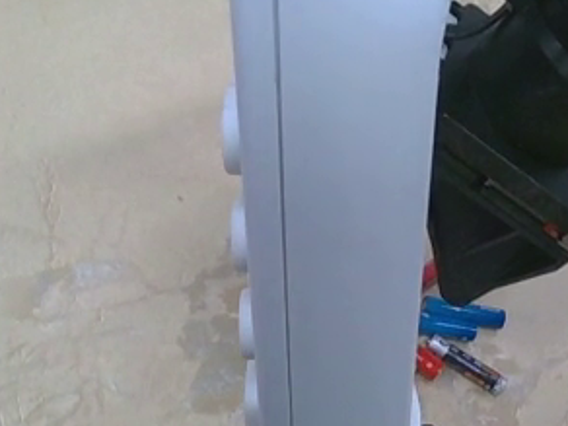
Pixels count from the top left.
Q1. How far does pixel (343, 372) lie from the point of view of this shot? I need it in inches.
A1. 3.1

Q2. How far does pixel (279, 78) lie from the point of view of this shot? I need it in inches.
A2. 2.6

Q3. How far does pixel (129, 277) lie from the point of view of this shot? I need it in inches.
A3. 14.0

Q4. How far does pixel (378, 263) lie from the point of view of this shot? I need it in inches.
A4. 2.9

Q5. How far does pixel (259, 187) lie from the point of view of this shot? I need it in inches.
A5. 2.7

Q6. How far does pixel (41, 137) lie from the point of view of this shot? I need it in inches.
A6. 15.6

